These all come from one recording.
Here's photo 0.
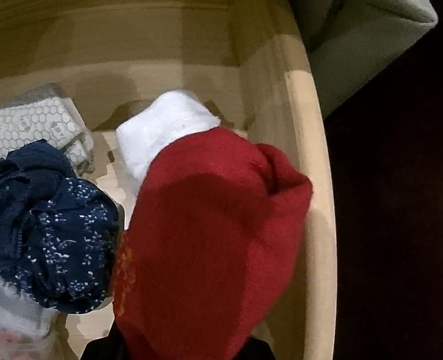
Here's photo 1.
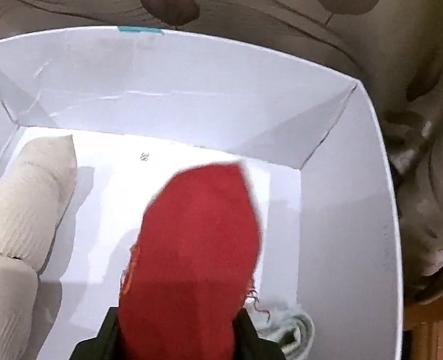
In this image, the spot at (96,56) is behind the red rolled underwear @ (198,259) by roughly 90 millimetres.
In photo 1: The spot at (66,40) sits 175 millimetres from the camera.
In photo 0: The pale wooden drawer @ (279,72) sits 144 millimetres from the camera.
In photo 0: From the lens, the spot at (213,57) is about 212 millimetres away.
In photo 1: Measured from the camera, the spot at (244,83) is 200 millimetres away.
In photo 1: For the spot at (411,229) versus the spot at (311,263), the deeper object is the spot at (411,229).
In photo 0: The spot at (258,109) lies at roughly 177 millimetres from the camera.
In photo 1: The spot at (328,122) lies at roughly 214 millimetres from the camera.
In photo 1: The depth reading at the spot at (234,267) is 101 millimetres.
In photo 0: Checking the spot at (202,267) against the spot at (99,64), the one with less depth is the spot at (202,267).
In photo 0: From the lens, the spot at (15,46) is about 188 millimetres away.
